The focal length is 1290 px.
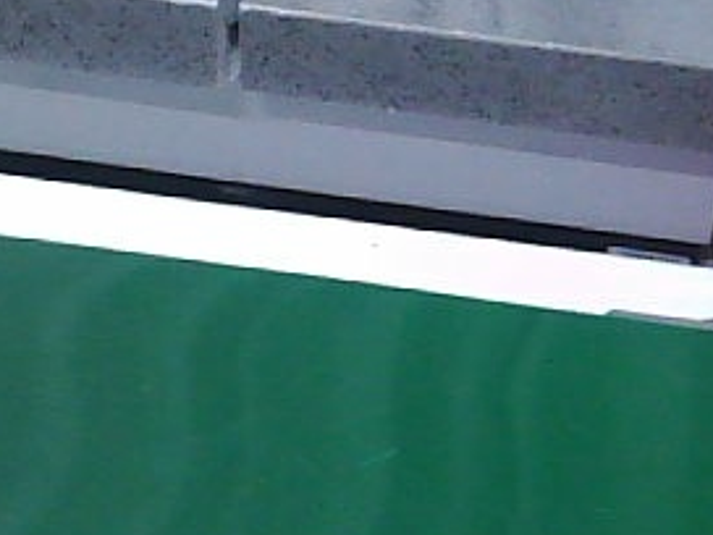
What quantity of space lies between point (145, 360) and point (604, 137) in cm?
27.2

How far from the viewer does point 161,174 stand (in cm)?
62.9

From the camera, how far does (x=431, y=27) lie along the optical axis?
1.830 ft

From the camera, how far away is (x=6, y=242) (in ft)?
1.357

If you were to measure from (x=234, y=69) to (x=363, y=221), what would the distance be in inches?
3.50

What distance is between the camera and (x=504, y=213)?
597 mm

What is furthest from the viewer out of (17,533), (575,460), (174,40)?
(174,40)

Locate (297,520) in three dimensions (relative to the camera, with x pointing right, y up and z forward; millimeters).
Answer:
(-13, -57, 295)

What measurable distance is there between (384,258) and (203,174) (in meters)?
0.104

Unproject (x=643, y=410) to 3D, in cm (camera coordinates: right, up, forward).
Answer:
(7.6, -3.8, 33.6)

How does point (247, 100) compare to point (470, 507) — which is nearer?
point (470, 507)

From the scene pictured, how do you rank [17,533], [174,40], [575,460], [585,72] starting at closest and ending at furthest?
[17,533], [575,460], [585,72], [174,40]

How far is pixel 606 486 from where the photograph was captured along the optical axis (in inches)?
12.09

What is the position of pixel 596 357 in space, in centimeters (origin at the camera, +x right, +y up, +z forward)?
(6.8, -2.6, 36.0)

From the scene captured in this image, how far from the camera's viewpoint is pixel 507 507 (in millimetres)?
300

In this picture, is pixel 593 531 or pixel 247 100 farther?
pixel 247 100

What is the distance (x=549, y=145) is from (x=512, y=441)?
27.0cm

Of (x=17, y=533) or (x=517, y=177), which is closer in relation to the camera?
(x=17, y=533)

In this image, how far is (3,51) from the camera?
605 mm

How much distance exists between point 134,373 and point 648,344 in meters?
0.143

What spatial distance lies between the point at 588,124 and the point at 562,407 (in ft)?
0.793

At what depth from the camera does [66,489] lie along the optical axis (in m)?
0.303

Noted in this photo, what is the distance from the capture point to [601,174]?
0.574 m
